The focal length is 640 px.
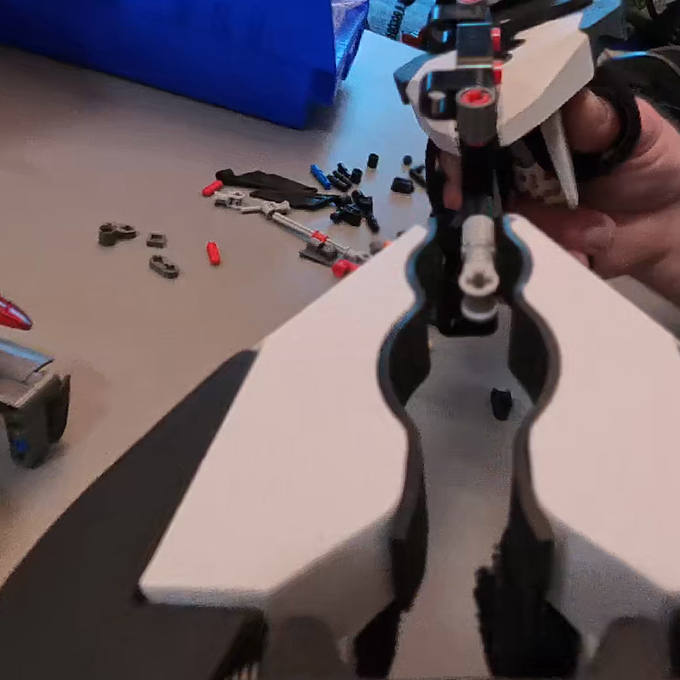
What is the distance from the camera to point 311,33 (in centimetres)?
41.4

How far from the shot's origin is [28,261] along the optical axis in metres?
0.317

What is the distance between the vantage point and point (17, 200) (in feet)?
1.141

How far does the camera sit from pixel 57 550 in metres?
0.077

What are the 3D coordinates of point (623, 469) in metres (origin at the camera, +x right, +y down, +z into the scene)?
(0.034, 0.015, 0.071)

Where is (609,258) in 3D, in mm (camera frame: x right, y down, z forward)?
(136, -41, 293)

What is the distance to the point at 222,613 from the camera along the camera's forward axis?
0.222ft

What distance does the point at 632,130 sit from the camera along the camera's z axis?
22.1cm

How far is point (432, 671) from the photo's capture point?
0.210 metres

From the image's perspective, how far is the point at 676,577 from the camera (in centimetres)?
6.0

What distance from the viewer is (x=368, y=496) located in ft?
0.246
